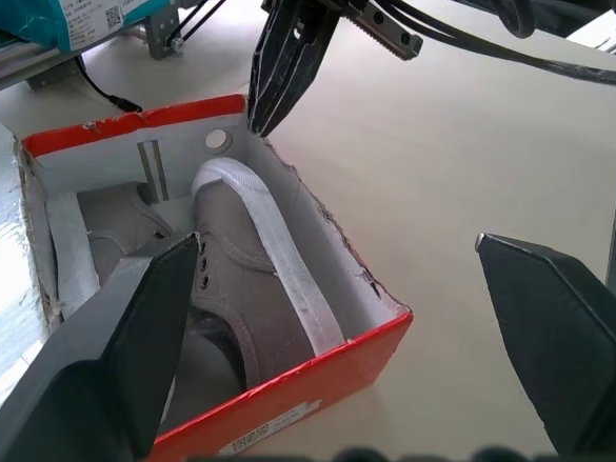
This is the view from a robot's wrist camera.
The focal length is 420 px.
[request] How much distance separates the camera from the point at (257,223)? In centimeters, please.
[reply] Somewhere near 22.9 cm.
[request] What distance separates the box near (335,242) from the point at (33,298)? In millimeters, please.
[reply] Roughly 137 mm in a straight line.
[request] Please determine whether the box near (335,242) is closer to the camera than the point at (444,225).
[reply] yes
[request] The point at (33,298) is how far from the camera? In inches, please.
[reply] 6.6 in from the camera.
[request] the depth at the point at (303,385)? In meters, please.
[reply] The point at (303,385) sits about 0.180 m away.
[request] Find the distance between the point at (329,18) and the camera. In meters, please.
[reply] 0.210 m, roughly.
